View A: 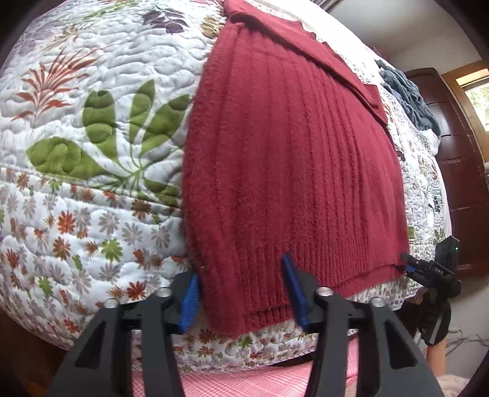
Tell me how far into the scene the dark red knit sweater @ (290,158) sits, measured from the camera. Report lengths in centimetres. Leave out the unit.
16.1
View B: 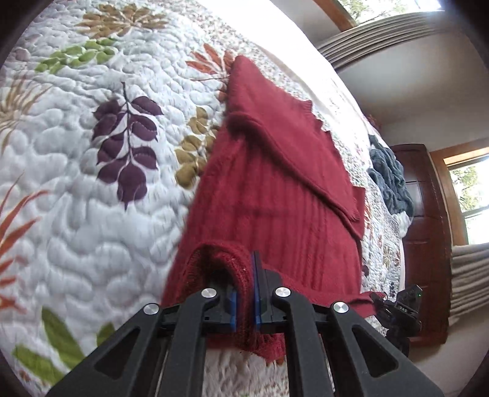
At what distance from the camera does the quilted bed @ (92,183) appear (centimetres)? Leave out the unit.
9.0
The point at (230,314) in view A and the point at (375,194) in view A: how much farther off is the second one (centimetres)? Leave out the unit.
14.2
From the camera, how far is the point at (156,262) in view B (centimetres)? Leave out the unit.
11.4
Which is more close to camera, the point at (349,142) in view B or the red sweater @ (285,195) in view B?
red sweater @ (285,195) in view B
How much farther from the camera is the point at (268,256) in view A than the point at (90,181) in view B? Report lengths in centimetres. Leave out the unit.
4.9
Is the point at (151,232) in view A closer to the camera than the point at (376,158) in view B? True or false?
True.
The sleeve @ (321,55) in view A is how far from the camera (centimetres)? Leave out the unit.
26.0
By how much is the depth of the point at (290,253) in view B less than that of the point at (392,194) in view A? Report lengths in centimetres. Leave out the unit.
8.9
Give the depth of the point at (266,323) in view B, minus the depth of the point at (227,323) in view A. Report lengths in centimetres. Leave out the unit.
-4.5
